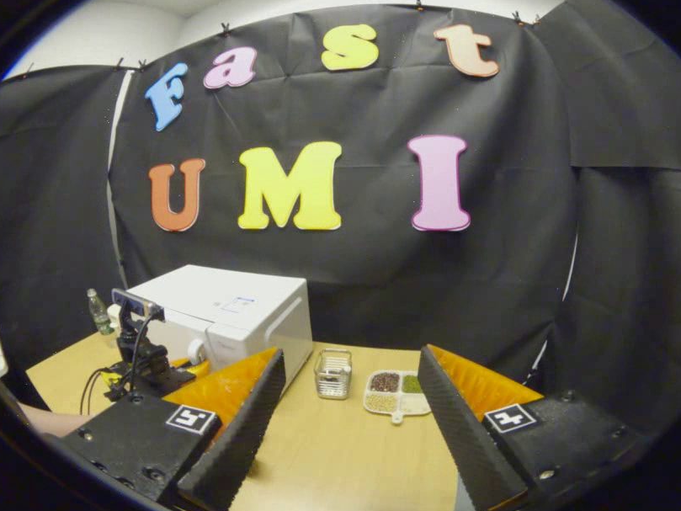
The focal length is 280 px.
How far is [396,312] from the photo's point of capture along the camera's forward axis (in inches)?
32.57

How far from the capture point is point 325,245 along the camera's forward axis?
2.740ft

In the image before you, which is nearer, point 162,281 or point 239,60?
point 162,281

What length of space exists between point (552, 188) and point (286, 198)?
84.8cm

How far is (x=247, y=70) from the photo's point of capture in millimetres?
729

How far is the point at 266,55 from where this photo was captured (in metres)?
0.707

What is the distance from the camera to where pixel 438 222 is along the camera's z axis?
73.0 centimetres

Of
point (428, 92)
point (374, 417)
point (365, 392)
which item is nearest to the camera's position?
point (374, 417)

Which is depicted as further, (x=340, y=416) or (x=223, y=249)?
(x=223, y=249)

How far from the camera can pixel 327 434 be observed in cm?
44.0

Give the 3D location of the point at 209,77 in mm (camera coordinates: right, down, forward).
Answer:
(-529, -800, 749)

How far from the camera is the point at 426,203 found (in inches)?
28.52

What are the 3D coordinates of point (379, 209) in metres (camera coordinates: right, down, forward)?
(0.113, -0.152, 0.768)

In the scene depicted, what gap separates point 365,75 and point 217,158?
60.6cm

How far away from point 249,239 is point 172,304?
0.432 metres

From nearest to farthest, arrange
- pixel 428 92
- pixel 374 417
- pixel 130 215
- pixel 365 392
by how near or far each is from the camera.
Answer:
pixel 374 417 → pixel 365 392 → pixel 428 92 → pixel 130 215

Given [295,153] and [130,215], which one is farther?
[130,215]

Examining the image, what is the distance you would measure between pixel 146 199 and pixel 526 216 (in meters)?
1.441

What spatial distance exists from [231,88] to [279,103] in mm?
239

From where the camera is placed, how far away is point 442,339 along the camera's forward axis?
32.02 inches

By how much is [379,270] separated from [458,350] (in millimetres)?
429

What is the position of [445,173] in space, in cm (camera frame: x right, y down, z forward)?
(29.7, -26.0, 68.9)

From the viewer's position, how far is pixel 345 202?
79.4cm
